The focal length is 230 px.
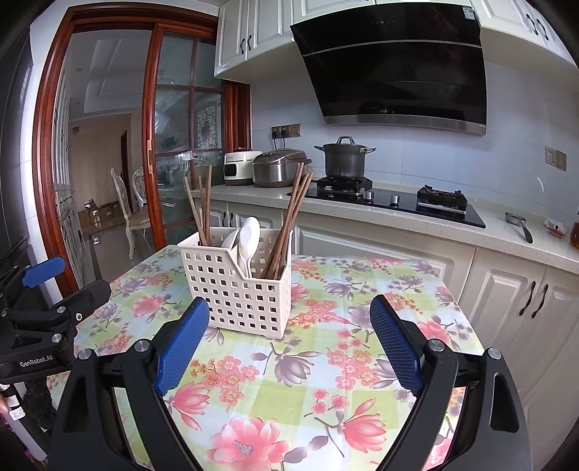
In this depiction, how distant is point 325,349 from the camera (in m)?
0.295

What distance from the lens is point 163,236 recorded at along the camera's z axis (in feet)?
4.518

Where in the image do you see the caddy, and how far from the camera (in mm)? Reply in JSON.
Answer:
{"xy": [238, 287], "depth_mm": 292}

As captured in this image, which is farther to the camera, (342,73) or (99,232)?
(99,232)

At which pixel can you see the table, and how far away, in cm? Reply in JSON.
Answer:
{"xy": [362, 291], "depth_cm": 43.3}

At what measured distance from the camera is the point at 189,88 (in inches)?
50.85

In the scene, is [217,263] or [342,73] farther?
[342,73]

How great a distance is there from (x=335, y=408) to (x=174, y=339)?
0.740ft

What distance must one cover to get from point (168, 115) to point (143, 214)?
163.2 cm

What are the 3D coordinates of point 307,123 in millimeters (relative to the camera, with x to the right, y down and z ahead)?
(120, -745, 1375)

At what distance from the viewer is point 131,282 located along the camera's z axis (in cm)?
45.8

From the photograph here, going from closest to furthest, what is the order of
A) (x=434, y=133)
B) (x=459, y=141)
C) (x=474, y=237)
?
1. (x=474, y=237)
2. (x=459, y=141)
3. (x=434, y=133)

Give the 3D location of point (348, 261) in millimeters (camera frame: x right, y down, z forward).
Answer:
(152, 66, 567)

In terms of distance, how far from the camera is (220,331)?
329mm

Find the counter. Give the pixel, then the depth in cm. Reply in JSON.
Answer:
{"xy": [453, 229], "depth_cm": 52.7}

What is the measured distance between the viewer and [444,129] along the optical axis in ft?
2.863

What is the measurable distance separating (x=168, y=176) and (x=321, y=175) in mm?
1054

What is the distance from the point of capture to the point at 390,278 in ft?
1.564

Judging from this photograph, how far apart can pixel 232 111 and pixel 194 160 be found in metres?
0.519

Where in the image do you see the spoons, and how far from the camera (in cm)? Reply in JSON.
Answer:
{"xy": [249, 244], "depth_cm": 29.8}

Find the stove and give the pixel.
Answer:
[398,203]

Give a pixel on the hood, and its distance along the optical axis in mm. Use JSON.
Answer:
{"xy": [398, 65], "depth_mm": 714}

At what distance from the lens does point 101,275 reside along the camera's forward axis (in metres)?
1.873
